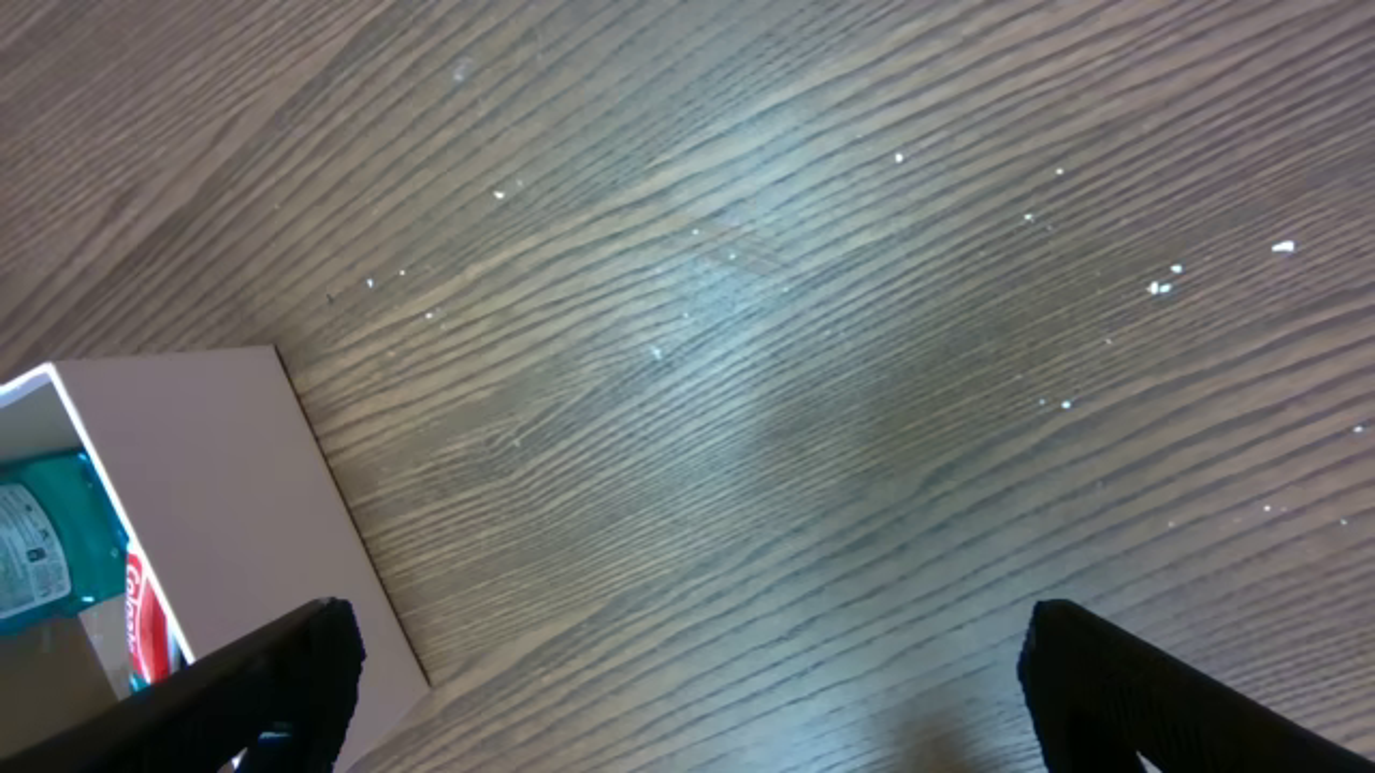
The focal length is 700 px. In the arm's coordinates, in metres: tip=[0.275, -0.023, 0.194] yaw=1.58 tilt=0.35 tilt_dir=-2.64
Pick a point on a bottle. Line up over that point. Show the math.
Bottle: pixel (65, 540)
Going straight down, the gripper lands at: (766, 410)
Error right in the picture ≈ -0.326 m
Error up in the picture ≈ -0.067 m
Picture right, in the arm's axes = (cos(yaw), sin(yaw)) = (cos(1.58), sin(1.58)) = (-0.009, 1.000)
Picture up, in the arm's axes = (-sin(yaw), cos(yaw)) = (-1.000, -0.009)
Move = error right × picture right + error up × picture up = -0.326 × (-0.009, 1.000) + (-0.067) × (-1.000, -0.009) = (0.070, -0.325) m
New position = tip + move = (0.275, -0.023) + (0.070, -0.325) = (0.345, -0.348) m
Length of the move = √(0.070² + (-0.325)²) = 0.332 m
Lined up before the move (within 0.02 m)? 0.332 ≥ 0.02, so no
